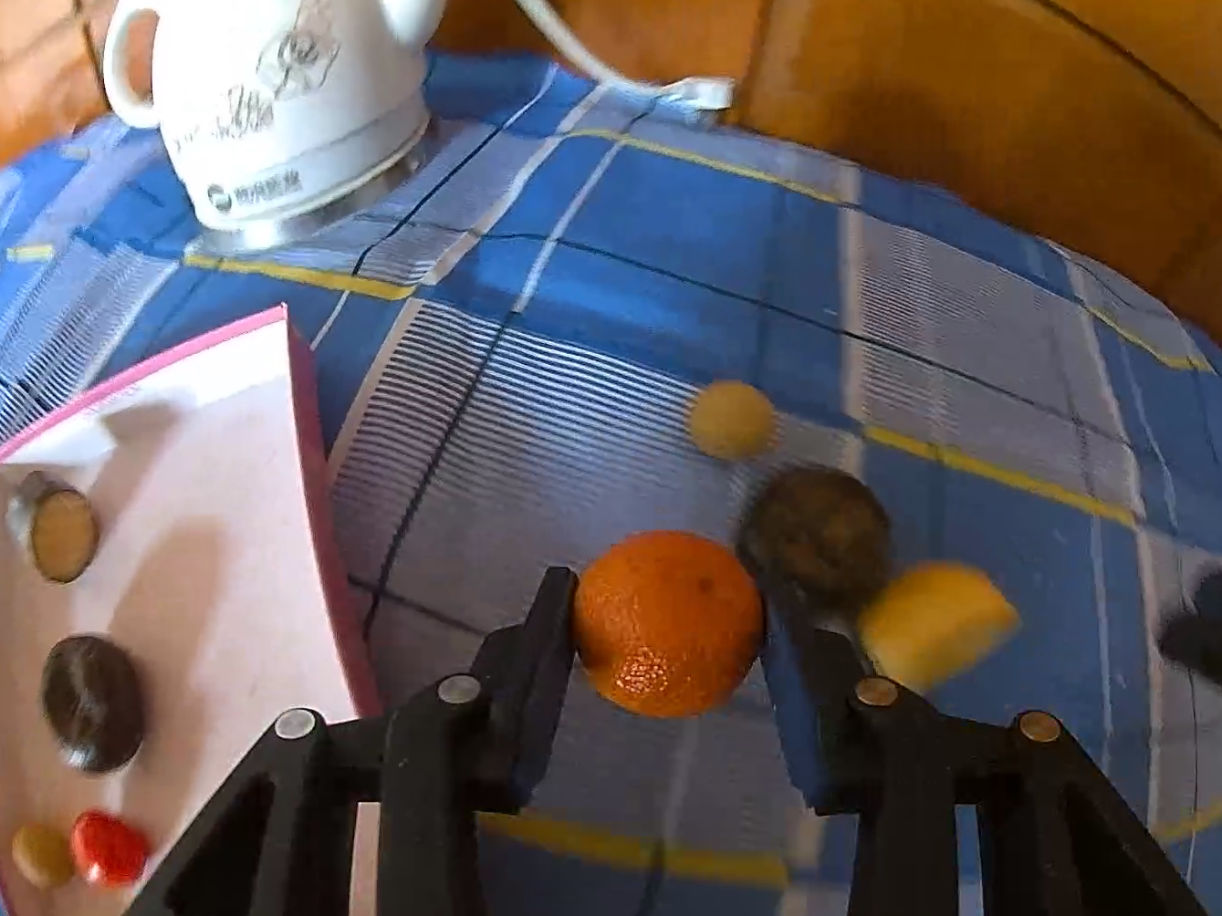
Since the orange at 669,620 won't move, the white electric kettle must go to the right in the image to meet it.
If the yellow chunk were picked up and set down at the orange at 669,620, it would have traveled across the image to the left.
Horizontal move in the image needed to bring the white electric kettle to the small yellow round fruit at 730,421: right.
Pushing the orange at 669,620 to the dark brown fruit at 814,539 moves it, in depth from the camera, farther
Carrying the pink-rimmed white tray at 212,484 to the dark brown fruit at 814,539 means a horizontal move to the right in the frame.
